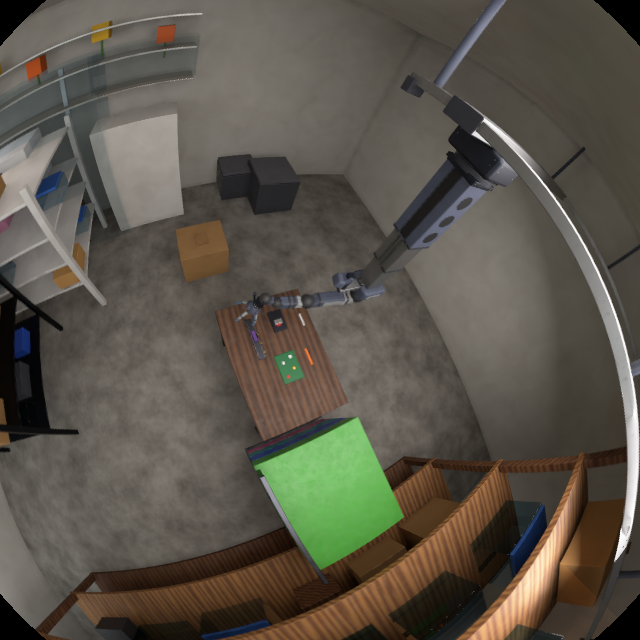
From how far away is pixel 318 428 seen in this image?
5.976 feet

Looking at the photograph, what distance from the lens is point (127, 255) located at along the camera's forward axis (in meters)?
2.365

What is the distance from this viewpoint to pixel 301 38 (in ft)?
5.059

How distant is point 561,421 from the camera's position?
184.7 cm

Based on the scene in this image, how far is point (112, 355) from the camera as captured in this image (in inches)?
76.88

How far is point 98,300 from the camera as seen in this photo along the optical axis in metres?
1.955

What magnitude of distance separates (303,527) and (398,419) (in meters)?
1.795

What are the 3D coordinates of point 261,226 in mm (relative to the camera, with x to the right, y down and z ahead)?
(-765, -1223, 3110)

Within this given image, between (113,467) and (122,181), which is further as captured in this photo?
(122,181)

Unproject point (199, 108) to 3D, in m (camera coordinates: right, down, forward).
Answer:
(-1.395, -2.449, 1.979)

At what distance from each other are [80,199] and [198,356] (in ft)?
7.096

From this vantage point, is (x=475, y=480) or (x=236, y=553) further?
(x=475, y=480)

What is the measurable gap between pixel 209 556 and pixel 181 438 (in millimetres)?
1237

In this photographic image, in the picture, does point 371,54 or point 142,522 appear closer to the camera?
point 142,522

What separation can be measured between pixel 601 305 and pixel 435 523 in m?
2.129

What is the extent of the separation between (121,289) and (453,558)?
3853mm

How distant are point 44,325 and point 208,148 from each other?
3030 mm

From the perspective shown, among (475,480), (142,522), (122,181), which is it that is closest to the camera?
(142,522)

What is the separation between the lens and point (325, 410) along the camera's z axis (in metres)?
1.767

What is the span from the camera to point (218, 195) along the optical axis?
3101 millimetres

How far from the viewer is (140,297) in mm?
2268

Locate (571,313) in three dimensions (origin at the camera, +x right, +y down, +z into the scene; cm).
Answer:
(253.2, -6.5, 165.9)

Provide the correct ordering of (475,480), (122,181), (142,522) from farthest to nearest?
(475,480) > (122,181) > (142,522)
